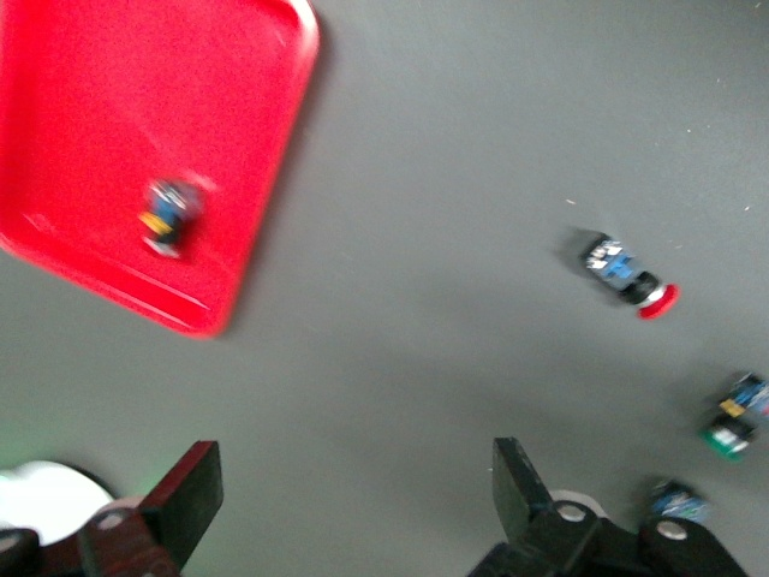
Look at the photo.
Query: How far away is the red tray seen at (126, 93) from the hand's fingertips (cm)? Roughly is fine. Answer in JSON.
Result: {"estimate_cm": 43}
